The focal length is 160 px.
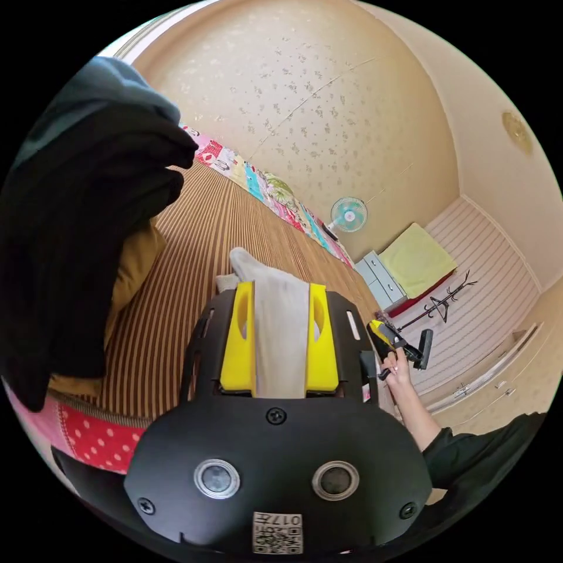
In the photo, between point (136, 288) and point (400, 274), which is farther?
point (400, 274)

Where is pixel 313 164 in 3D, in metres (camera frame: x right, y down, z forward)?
(0.454, -1.909, 2.146)

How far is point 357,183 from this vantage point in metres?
2.442

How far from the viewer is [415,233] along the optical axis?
3111 millimetres

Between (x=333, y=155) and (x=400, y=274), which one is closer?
(x=333, y=155)

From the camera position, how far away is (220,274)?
21.70 inches

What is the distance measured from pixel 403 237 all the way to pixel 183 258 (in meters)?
4.473

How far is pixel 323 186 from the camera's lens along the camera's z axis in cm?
245.7

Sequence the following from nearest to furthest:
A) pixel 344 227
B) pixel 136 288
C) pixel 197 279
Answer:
pixel 136 288
pixel 197 279
pixel 344 227

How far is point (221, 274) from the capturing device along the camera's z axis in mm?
556

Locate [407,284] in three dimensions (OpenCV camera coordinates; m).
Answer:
(2.772, -0.062, 3.104)

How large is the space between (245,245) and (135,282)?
0.553m

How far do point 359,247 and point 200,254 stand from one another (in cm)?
382.5

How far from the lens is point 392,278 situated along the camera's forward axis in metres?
3.242

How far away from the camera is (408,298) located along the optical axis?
3.066 m

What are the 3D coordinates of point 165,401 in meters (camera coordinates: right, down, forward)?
(-0.236, 0.227, 0.230)

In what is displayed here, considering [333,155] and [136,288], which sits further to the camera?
[333,155]

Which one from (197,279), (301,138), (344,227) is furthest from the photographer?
(344,227)

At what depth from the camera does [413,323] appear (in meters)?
3.173

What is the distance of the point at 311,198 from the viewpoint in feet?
8.535

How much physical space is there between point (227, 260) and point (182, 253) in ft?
0.595

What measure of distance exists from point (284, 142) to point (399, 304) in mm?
3815

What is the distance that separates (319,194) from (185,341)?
292.6 centimetres
